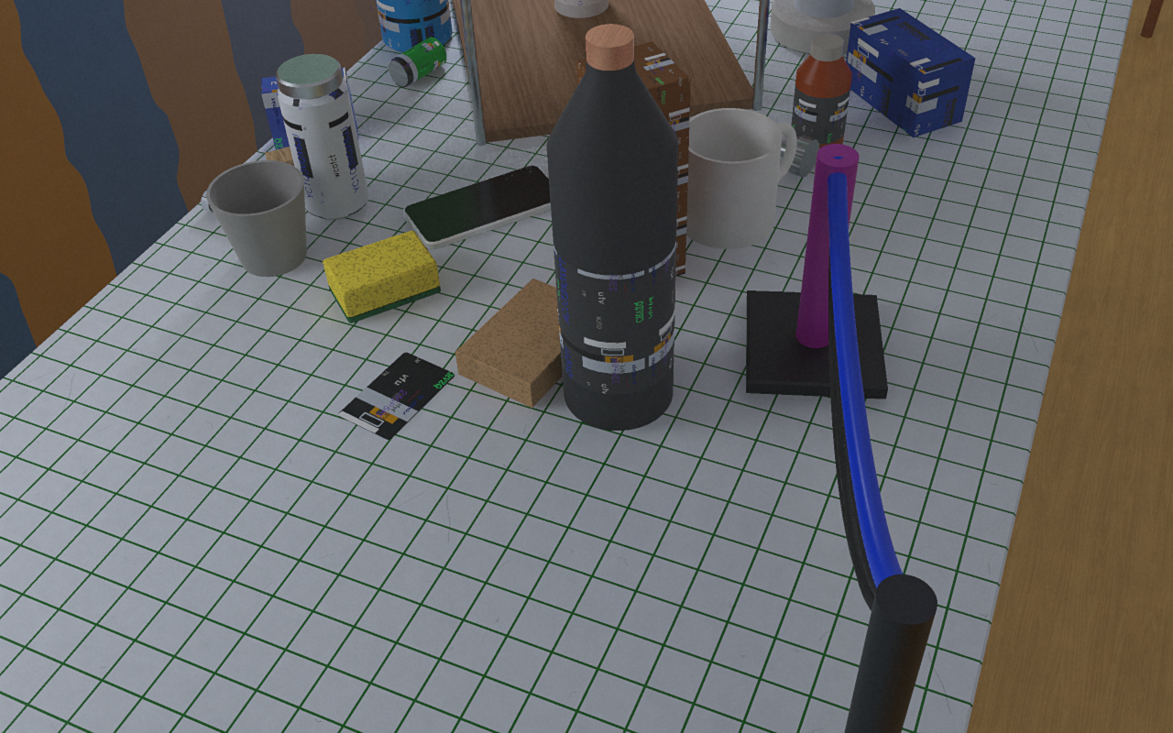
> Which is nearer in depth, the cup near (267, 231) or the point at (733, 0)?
cup near (267, 231)
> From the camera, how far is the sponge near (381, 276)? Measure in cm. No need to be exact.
101
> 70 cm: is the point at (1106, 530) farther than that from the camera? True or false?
true
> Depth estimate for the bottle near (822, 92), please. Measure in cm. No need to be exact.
113
